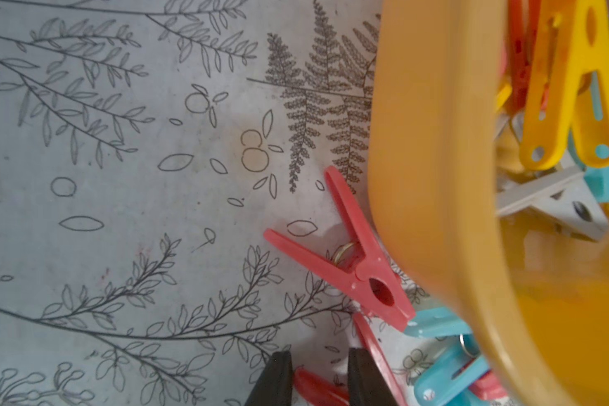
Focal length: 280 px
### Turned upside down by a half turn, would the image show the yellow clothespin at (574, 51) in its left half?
Yes.

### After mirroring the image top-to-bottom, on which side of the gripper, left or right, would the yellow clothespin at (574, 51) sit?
Right.

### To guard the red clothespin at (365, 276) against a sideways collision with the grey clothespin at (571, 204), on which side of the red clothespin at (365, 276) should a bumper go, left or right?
Right.

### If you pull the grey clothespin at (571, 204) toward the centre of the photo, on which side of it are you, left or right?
Left.

